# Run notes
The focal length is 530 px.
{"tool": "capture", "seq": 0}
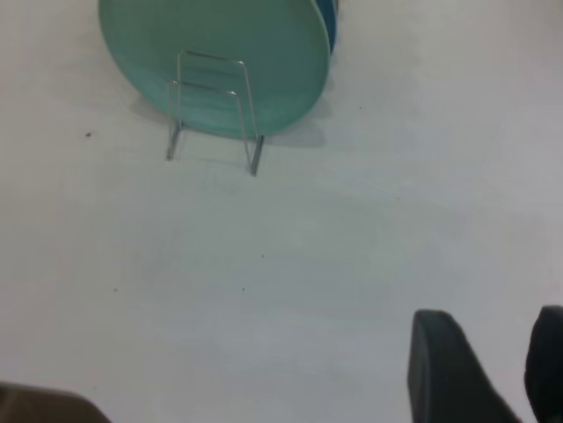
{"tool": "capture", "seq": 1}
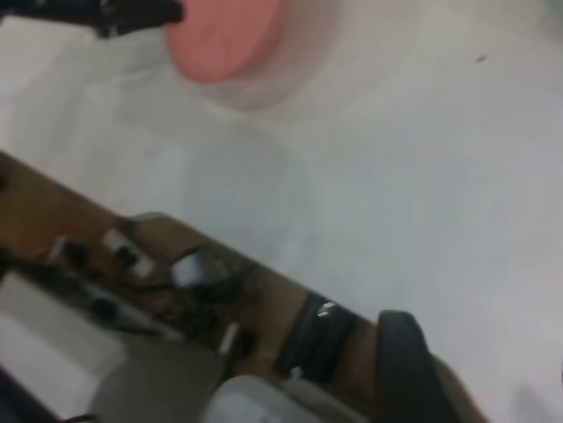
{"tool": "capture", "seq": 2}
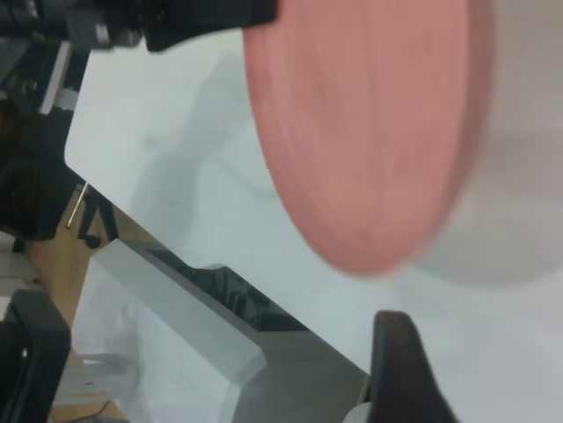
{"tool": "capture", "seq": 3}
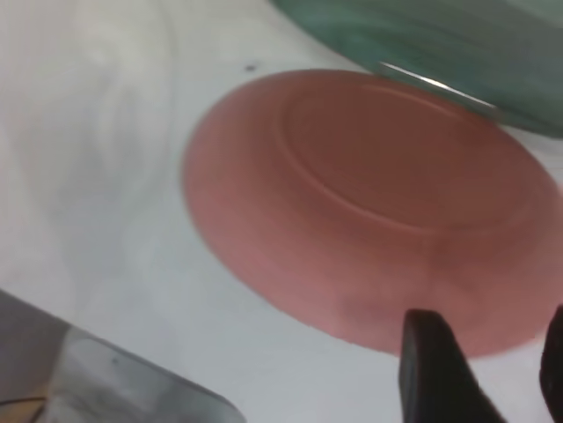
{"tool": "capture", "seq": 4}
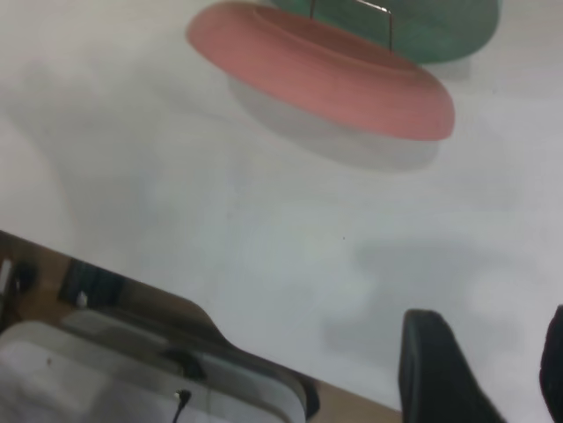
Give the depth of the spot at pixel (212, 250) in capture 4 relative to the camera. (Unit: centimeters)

49.5

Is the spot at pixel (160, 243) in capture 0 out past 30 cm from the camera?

Yes.

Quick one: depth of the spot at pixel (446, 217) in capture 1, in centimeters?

43.6

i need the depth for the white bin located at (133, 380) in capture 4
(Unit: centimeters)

81.3

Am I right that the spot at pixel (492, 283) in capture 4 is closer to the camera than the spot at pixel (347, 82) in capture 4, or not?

No.

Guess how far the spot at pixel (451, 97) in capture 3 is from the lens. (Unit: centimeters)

35.1

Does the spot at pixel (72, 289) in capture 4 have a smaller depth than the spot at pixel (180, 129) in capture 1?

No.

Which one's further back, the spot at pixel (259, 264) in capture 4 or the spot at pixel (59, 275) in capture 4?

spot at pixel (59, 275) in capture 4

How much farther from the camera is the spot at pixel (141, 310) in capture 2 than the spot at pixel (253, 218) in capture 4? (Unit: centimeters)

82.6

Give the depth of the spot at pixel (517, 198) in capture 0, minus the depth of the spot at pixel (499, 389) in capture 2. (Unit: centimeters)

21.1

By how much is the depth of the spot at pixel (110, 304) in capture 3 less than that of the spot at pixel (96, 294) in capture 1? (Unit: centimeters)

122.5

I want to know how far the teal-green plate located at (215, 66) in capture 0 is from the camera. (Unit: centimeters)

49.1

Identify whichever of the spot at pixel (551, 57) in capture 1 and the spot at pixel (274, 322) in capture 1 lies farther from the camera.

spot at pixel (274, 322) in capture 1

